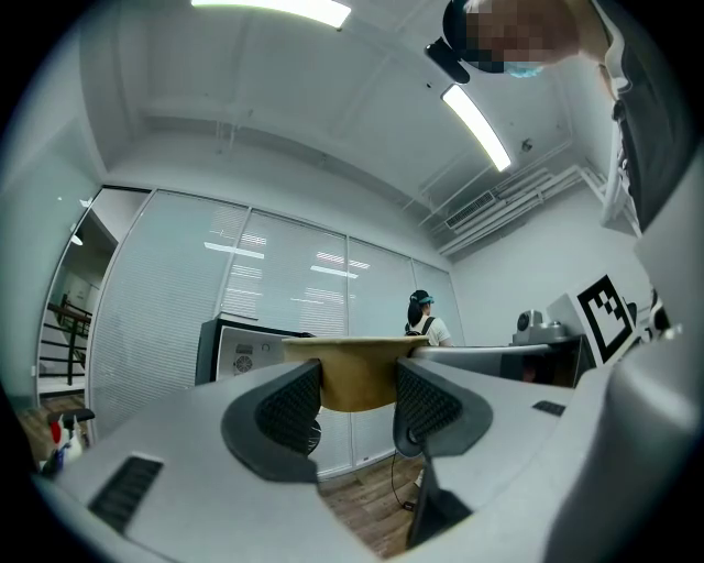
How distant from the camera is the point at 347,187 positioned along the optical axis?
2313mm

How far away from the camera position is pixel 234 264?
3.902 ft

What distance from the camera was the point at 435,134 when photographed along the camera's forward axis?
1661mm

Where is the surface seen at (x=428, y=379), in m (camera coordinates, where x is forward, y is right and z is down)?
(0.063, 0.032, 0.045)

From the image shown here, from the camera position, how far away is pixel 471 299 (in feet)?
8.472

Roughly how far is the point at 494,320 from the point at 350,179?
128.33 inches

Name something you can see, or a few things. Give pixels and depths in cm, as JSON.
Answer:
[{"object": "container", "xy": [358, 374], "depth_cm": 8.9}]

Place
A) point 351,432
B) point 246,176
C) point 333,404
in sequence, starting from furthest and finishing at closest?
1. point 246,176
2. point 351,432
3. point 333,404

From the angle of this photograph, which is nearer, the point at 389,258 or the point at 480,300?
the point at 389,258

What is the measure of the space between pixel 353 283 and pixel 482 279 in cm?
238.9

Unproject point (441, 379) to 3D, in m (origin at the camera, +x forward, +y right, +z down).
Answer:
(0.059, 0.037, 0.043)

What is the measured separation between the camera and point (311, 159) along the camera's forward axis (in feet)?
7.004

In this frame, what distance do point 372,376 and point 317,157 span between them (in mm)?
2817

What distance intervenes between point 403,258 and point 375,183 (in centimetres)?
136.5

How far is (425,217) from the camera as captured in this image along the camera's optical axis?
3.045 metres

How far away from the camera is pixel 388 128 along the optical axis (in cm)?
165.3

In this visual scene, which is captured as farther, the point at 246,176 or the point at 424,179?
the point at 424,179

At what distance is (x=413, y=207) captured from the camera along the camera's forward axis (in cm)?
286.5
